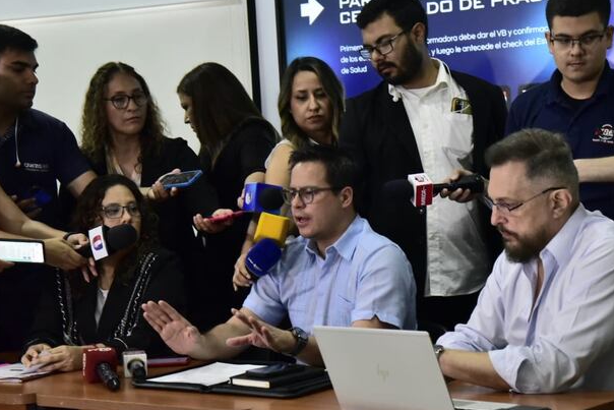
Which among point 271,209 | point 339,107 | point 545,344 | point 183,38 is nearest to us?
point 545,344

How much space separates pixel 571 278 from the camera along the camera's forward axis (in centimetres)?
258

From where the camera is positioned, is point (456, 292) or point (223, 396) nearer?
point (223, 396)

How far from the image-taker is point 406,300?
324 centimetres

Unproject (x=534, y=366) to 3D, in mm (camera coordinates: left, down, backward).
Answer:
(-532, 379, -2451)

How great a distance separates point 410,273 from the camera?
3.29 meters

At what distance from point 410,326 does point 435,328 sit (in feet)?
0.31

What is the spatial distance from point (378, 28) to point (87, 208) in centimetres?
120

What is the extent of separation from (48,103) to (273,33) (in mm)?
1473

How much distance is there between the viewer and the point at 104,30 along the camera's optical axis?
568 cm

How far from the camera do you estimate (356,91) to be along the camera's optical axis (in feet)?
16.1

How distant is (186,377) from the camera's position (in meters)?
2.92

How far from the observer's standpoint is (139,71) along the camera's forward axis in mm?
5629

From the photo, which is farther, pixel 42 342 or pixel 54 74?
pixel 54 74

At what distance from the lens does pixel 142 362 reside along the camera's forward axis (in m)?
3.04

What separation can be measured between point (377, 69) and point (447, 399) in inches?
70.4

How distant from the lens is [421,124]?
12.3ft

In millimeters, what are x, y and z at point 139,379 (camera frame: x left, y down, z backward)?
(465, 486, -2929)

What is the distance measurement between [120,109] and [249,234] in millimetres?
728

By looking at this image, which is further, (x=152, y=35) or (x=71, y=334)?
(x=152, y=35)

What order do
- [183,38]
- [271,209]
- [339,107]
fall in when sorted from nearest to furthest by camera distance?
[271,209] < [339,107] < [183,38]

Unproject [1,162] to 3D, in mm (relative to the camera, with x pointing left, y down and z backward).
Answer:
(1143, -160, -3974)

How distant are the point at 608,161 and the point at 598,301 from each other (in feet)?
2.19
